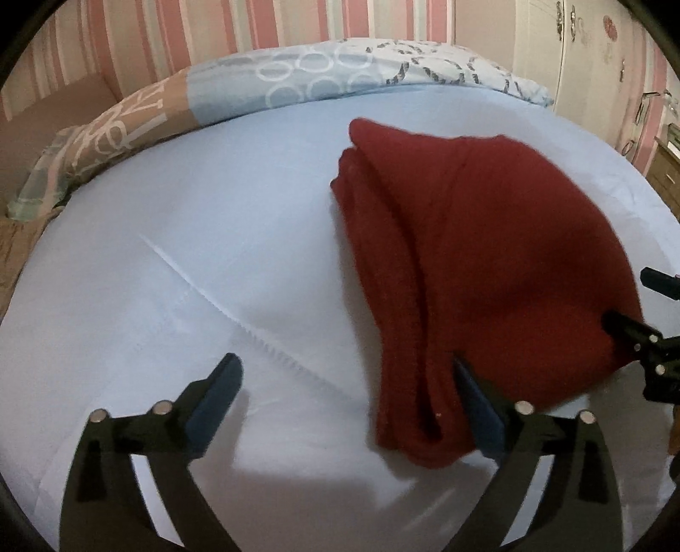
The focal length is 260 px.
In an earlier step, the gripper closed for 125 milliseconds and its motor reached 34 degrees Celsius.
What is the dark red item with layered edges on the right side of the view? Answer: A folded piece of fabric
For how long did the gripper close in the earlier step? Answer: The gripper closed for 125 milliseconds.
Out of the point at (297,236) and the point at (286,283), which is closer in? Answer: point at (286,283)
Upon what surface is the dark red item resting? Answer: A bed with a light blue cover
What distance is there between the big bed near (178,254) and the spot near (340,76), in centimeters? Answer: 57.7
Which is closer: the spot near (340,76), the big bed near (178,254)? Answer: big bed
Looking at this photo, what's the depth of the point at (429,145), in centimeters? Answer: 14.6
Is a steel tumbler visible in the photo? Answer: No, there is no steel tumbler visible in the photo.
